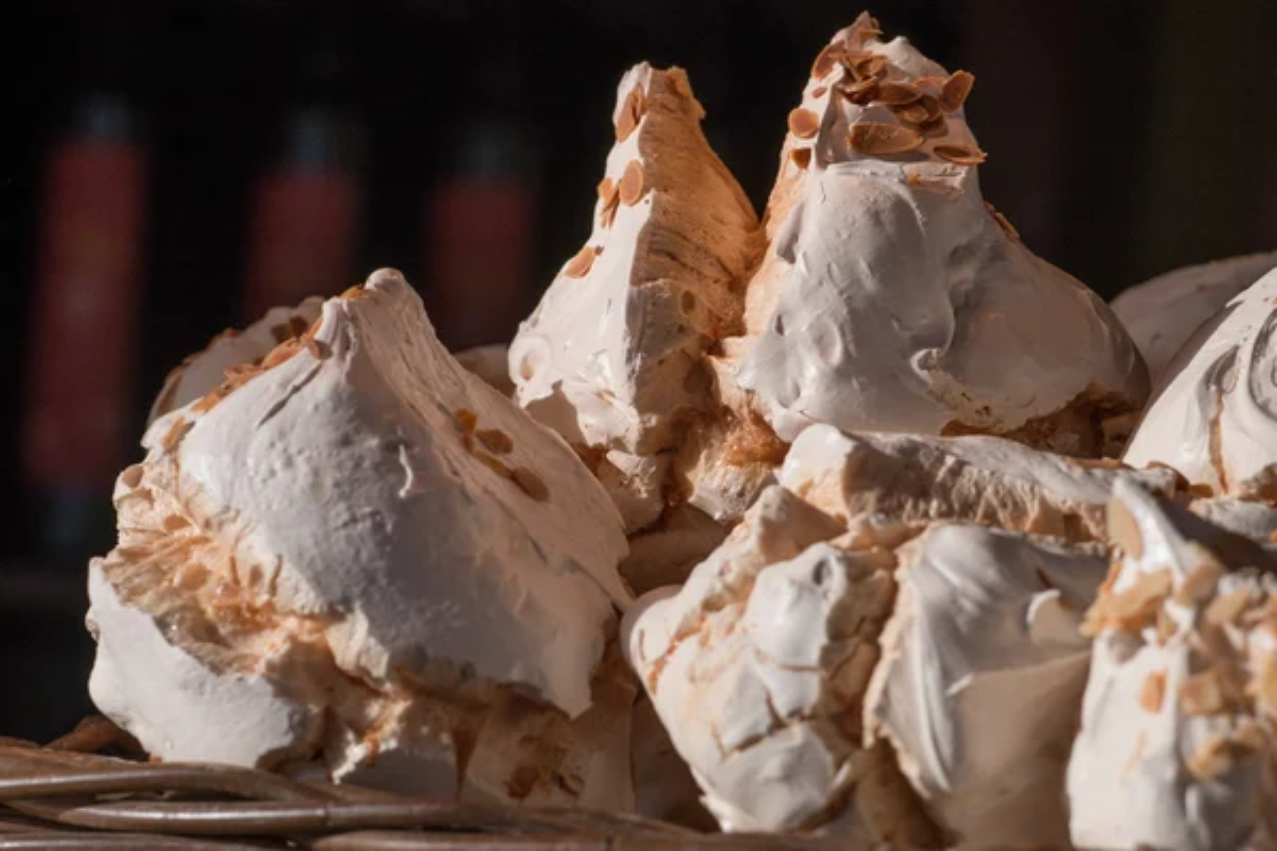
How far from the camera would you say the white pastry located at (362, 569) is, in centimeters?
Somewhere near 47.3 centimeters.
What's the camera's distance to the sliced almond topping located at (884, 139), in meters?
That's 0.545 meters.
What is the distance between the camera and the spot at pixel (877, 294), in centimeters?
Roughly 52.4 centimeters from the viewpoint.
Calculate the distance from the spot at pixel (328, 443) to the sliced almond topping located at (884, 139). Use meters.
Straight line: 0.146 meters.
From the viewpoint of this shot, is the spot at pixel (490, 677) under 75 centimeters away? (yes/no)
Yes.
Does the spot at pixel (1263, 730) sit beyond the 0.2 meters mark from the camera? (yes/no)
Yes.
